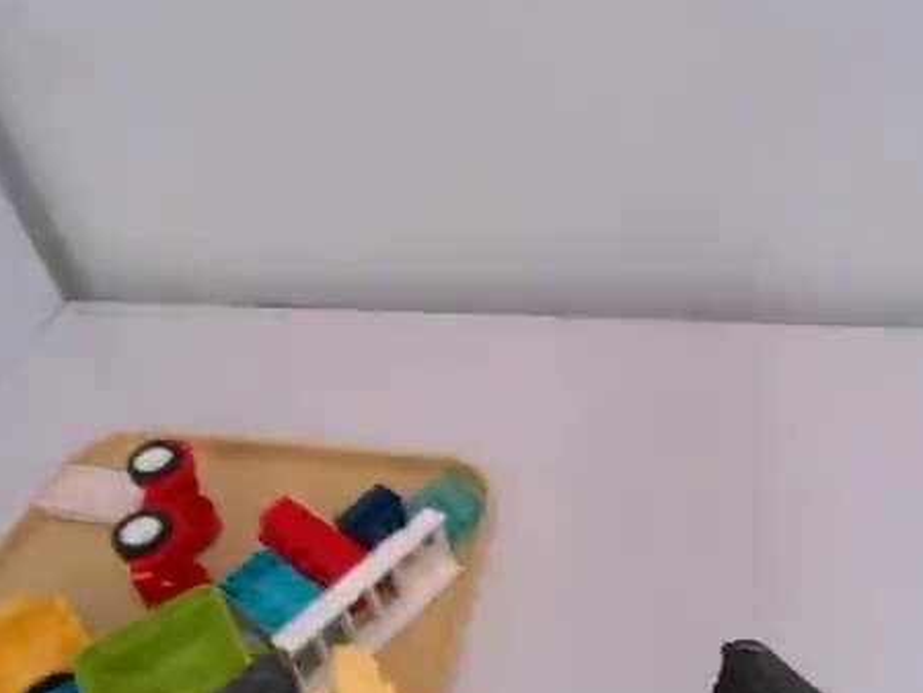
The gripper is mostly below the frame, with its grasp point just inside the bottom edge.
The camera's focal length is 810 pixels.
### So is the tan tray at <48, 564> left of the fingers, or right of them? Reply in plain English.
Hmm, left.

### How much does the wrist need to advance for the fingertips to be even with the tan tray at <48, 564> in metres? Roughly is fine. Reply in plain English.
0.28 meters or so.

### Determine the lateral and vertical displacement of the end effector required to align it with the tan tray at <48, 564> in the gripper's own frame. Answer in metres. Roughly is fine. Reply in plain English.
Move the gripper 0.25 meters to the left and 0.20 meters down.

